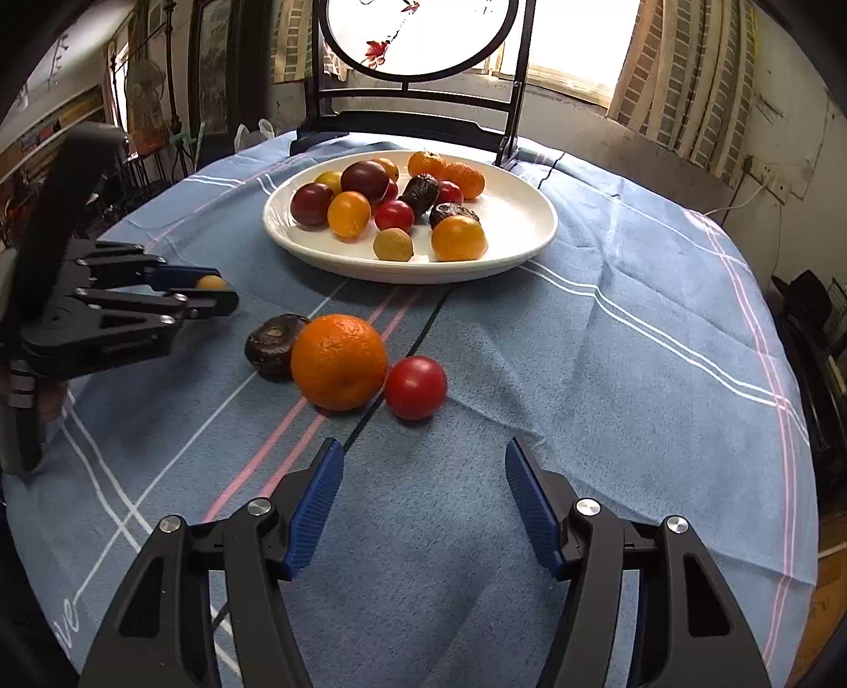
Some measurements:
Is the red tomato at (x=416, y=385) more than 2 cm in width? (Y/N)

Y

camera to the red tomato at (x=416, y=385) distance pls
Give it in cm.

Its depth is about 14.3 cm.

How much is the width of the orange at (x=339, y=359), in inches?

roughly 1.7 in

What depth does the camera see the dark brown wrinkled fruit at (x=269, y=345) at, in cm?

15.7 cm or so.

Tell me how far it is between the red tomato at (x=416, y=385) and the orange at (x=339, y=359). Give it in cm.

About 3.5 cm, straight-line.

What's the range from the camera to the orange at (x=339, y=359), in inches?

Depth: 5.3 in.

